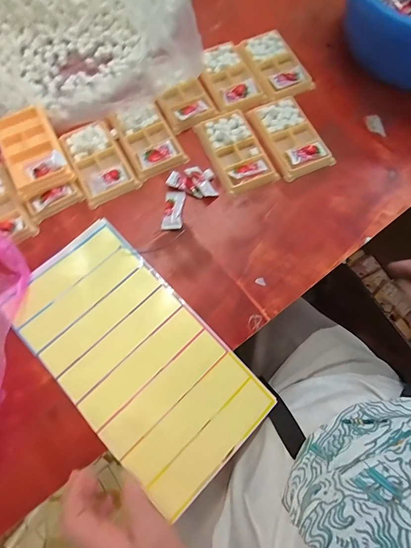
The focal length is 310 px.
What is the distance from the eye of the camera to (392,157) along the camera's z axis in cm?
47.1

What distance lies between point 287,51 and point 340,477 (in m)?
0.585

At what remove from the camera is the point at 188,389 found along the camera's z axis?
14.96 inches

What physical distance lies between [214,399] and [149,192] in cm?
29.6

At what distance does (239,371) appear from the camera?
383mm

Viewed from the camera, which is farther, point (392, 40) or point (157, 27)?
point (157, 27)

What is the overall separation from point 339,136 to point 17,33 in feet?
1.842

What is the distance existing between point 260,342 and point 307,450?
0.200 m

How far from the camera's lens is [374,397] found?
363 millimetres

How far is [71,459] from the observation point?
0.354m

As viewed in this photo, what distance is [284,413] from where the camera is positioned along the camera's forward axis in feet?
1.215

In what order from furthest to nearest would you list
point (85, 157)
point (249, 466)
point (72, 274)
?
point (85, 157) → point (72, 274) → point (249, 466)

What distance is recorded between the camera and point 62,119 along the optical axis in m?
0.495

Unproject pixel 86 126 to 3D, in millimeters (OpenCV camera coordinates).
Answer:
(-183, -227, 485)

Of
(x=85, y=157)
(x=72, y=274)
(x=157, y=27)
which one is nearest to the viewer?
(x=72, y=274)

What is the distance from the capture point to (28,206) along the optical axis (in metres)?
0.448

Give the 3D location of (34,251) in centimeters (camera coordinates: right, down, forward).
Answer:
(-23.5, -3.1, 43.4)

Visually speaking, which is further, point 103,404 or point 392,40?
point 392,40

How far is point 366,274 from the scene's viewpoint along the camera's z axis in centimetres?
103.7

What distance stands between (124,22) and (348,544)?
2.383 feet

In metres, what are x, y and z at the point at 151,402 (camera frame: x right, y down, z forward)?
(-0.064, 0.153, 0.377)

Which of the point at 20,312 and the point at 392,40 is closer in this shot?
the point at 20,312

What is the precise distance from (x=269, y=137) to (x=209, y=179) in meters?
0.113
